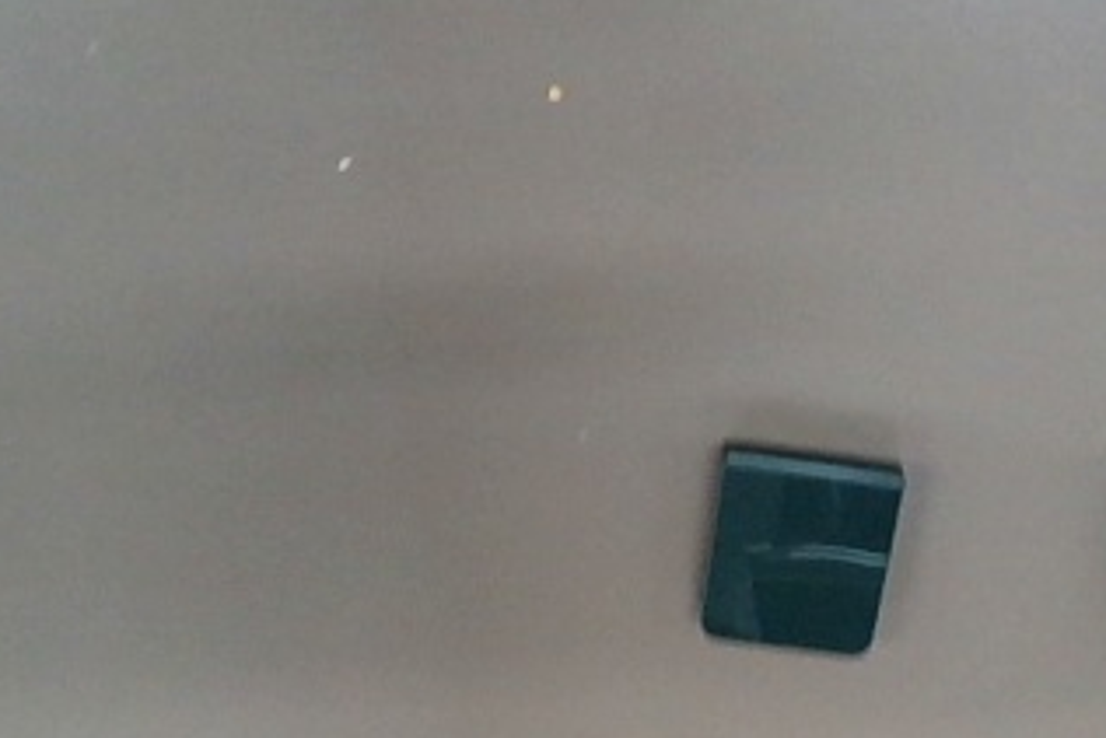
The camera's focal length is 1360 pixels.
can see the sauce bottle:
NO
the black phone real width:
7 centimetres
